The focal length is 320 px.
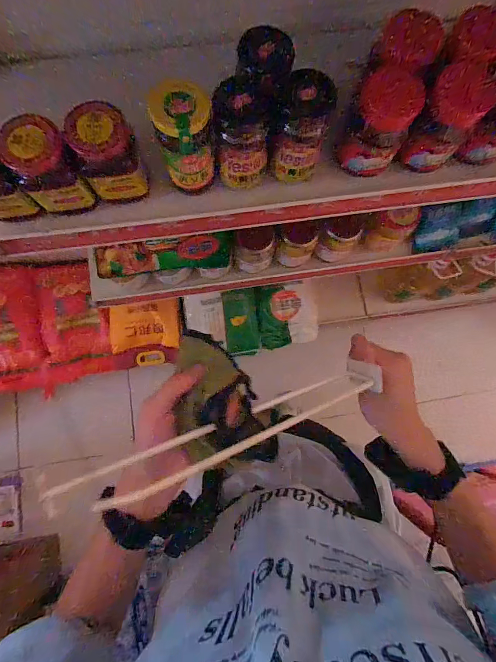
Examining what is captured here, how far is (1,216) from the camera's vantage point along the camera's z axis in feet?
1.39

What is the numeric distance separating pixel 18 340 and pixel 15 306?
12.7 centimetres

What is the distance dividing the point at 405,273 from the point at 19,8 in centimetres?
126.7

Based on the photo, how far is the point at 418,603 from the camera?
0.27 metres

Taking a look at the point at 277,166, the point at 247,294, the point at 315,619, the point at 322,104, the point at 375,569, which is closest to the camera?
the point at 315,619

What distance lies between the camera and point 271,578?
24.8cm

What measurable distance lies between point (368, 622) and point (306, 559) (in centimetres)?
6.7

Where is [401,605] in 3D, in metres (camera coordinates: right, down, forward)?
(0.125, 0.223, 0.261)

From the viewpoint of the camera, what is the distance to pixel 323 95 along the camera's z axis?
1.273 feet

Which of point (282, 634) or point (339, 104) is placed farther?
point (339, 104)

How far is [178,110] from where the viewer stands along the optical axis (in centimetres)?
34.3

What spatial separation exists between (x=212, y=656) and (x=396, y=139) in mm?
565

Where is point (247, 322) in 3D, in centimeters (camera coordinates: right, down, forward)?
(-0.1, -3.2, 119.7)

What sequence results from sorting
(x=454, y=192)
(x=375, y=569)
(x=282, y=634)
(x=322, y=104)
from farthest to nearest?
(x=454, y=192), (x=322, y=104), (x=375, y=569), (x=282, y=634)

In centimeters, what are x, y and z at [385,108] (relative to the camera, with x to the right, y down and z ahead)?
(17.5, -28.3, 40.6)

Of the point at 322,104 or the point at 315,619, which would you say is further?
the point at 322,104

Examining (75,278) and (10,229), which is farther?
(75,278)

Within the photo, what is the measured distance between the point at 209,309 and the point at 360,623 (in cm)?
99.3

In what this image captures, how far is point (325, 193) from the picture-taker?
478 mm

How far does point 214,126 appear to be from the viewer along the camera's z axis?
1.262 ft

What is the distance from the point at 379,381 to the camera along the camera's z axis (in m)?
0.31

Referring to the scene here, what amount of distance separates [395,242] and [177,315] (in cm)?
77.9

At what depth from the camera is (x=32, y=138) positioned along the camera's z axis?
0.35 meters
